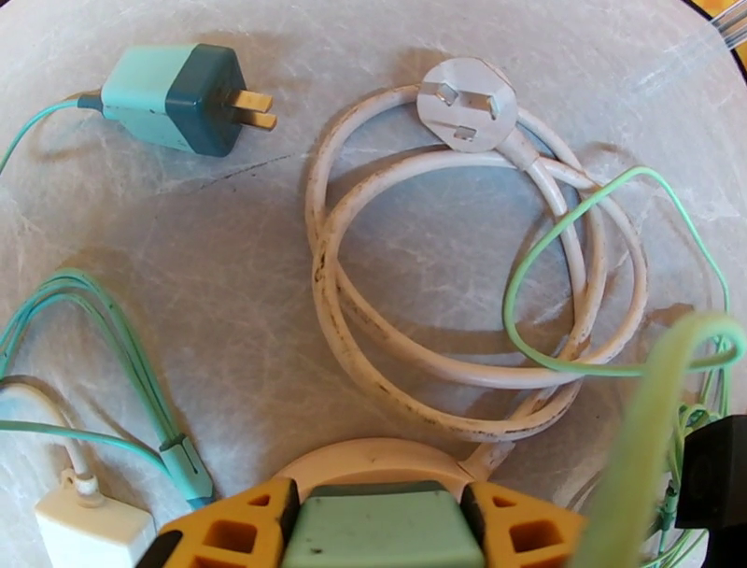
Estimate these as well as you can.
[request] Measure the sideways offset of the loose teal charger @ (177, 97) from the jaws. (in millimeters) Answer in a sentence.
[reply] It's 60 millimetres left.
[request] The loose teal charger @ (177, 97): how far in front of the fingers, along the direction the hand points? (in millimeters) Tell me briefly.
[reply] The loose teal charger @ (177, 97): 50 millimetres.
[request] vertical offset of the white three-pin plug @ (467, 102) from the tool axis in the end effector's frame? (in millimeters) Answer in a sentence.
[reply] The gripper should go 90 millimetres up.
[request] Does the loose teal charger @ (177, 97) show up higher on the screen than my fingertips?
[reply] Yes.
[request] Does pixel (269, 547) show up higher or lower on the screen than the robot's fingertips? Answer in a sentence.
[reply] In the shot, pixel (269, 547) appears lower than the robot's fingertips.
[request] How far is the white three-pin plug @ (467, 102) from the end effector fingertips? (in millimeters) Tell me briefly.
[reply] 138 millimetres in a straight line.
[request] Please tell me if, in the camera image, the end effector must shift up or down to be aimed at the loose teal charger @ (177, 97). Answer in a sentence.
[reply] Nudge it up.
